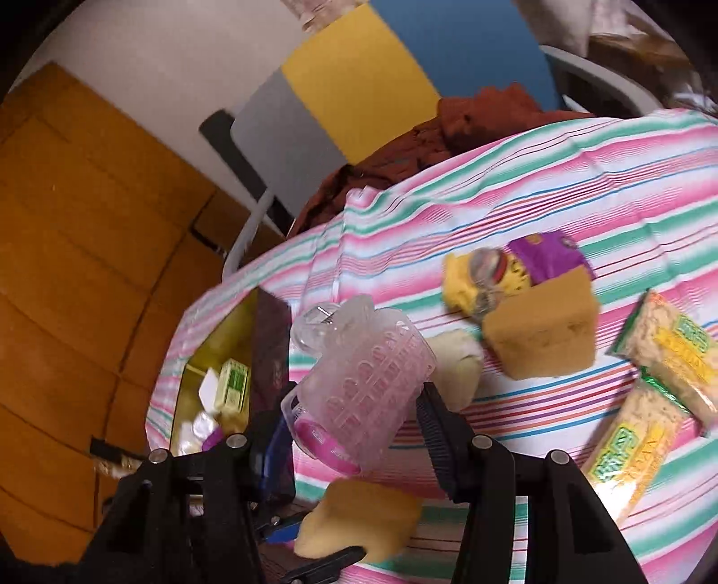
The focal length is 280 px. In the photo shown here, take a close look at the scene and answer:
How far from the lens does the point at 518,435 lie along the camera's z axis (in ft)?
0.471

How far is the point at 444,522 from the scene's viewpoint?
0.138 metres

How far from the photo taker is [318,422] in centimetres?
8.7

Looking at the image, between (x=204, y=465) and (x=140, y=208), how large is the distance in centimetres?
144.1

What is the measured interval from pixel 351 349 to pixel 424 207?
0.794 ft

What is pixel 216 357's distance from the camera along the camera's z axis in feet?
1.507

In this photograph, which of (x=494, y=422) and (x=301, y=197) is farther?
(x=301, y=197)

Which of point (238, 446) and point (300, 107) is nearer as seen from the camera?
point (238, 446)

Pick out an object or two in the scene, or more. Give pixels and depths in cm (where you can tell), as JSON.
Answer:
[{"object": "pink hair roller", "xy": [359, 387], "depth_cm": 10.0}, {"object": "gold box", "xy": [211, 360], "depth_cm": 46.2}, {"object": "wooden door", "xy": [81, 252]}]

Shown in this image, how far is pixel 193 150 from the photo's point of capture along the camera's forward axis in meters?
1.127

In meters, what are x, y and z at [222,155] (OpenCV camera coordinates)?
(-0.625, -0.735, 1.011)

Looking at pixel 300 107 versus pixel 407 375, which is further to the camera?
pixel 300 107

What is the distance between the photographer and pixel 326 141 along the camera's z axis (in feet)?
2.599

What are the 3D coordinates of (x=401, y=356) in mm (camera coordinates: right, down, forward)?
(19, 18, 116)

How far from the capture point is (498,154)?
258 millimetres

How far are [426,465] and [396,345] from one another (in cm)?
11.1

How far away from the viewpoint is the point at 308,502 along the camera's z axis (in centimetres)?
20.3

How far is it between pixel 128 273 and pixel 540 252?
1343mm
